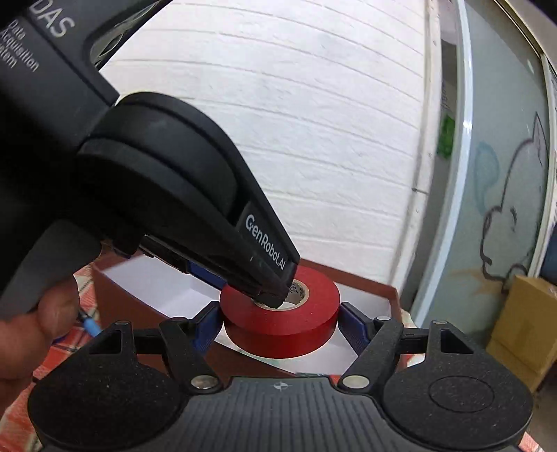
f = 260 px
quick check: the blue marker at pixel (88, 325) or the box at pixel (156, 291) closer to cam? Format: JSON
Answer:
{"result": "blue marker"}
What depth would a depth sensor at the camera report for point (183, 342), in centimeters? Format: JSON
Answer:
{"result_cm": 7.4}
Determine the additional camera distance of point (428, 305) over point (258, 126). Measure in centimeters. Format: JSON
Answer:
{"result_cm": 20.7}
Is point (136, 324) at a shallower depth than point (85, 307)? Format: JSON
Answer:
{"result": true}
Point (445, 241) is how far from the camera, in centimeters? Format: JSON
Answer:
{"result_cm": 61.7}
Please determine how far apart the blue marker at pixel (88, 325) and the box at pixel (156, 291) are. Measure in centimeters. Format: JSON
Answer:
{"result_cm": 10.9}
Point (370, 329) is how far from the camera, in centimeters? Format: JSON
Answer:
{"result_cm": 9.6}
